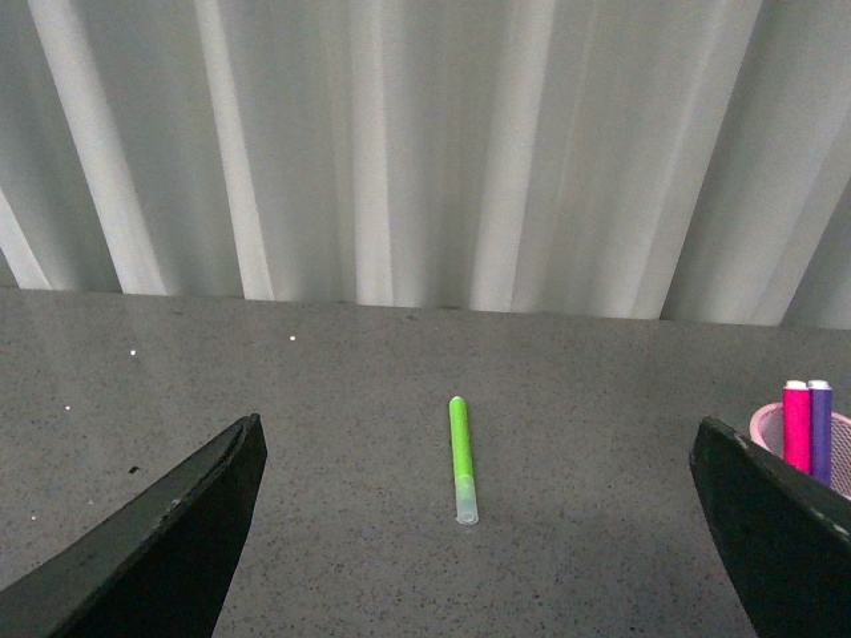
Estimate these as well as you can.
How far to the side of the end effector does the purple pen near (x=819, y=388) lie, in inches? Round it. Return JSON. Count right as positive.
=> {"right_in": 11}
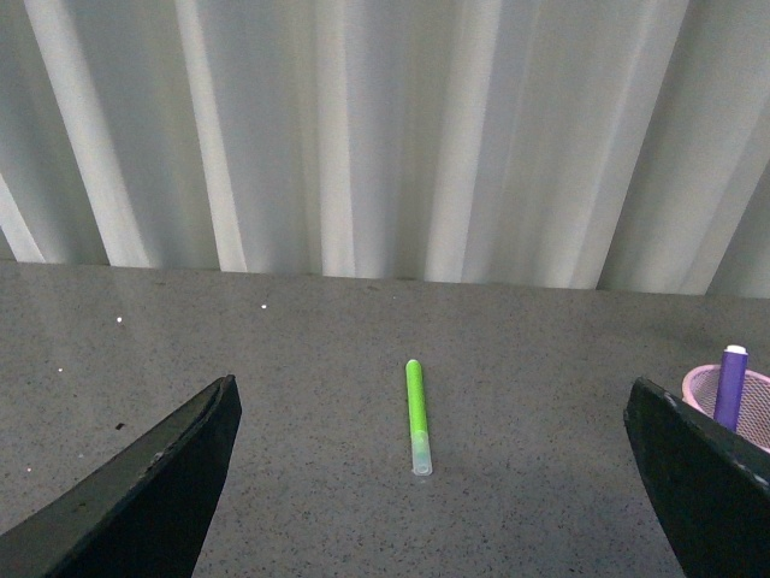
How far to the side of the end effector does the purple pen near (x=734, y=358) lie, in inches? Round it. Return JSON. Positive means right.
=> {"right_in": 10}
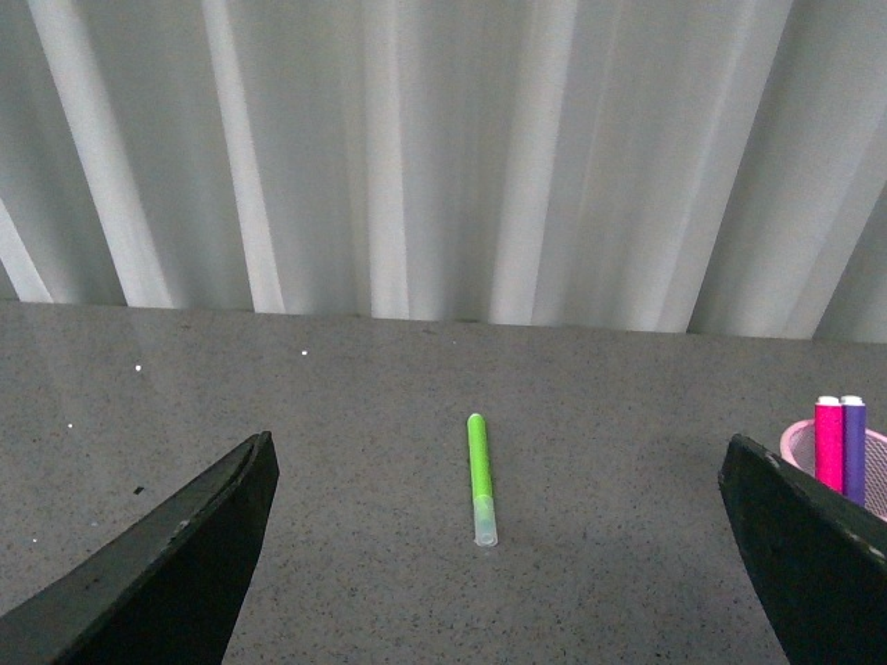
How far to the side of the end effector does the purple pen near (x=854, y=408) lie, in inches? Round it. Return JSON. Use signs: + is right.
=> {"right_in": 11}
